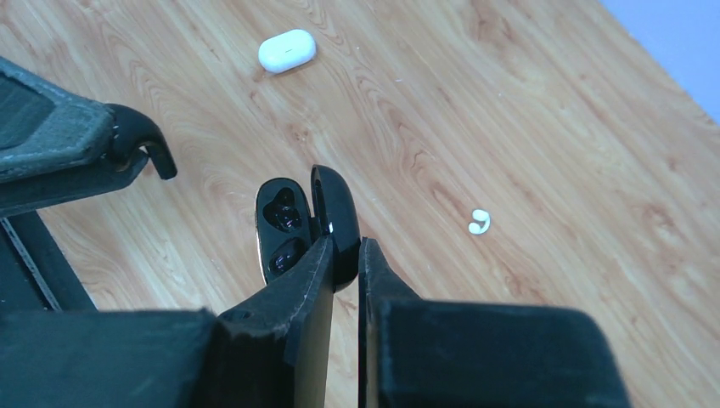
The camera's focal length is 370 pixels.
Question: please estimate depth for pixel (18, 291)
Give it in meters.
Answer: about 0.364 m

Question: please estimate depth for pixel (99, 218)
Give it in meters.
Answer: about 0.384 m

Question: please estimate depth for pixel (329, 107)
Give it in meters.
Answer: about 0.427 m

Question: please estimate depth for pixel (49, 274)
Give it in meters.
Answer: about 0.372 m

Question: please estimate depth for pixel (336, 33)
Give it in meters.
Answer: about 0.448 m

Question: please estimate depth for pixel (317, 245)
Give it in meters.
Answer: about 0.130 m

